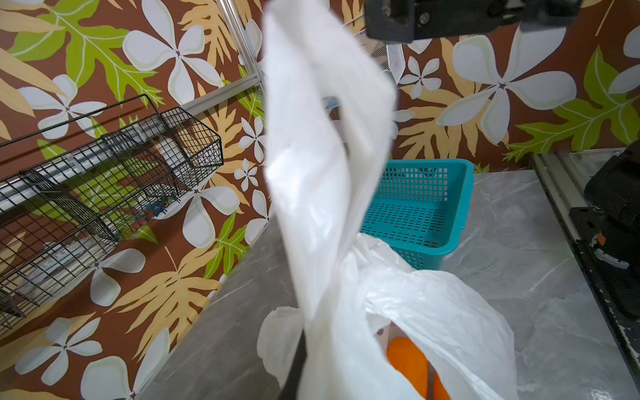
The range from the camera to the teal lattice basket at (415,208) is 22 inches.
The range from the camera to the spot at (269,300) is 20 inches.
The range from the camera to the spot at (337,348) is 3 inches.
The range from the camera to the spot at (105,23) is 17 inches.
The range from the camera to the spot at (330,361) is 3 inches.
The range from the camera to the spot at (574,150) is 21 inches.
